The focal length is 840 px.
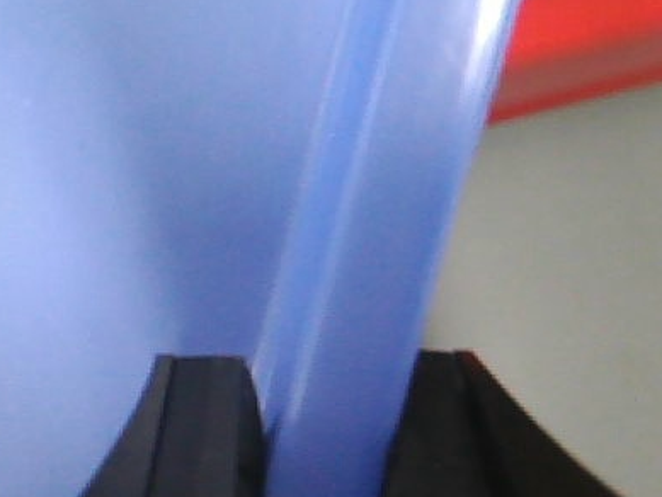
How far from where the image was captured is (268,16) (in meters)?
0.137

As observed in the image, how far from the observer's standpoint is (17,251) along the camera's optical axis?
14.9cm

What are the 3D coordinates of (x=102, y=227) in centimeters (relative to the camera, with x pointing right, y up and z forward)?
(-4.0, 0.4, 14.8)

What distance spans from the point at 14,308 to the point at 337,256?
0.247 ft

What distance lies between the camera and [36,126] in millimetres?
146

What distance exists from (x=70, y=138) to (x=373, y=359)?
0.253 feet

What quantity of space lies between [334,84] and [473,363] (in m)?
0.052

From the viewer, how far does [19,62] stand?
14.6cm

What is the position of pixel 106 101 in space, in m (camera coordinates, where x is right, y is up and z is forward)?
(-0.040, 0.026, 0.146)

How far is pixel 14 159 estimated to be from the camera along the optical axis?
14.7cm

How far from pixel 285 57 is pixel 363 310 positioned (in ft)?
0.185

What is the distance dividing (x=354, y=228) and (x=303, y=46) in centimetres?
4.7

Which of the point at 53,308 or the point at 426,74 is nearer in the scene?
the point at 426,74

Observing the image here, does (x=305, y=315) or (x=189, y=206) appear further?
(x=189, y=206)

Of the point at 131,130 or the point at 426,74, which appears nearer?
the point at 426,74

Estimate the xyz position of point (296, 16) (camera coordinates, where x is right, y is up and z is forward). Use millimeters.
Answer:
(-6, 38, 136)

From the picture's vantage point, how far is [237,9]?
0.451 feet

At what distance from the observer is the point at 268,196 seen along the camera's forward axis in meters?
0.140

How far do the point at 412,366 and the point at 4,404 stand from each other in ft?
0.291

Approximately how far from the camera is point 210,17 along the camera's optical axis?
5.48 inches

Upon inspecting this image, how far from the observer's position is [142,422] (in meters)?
0.092
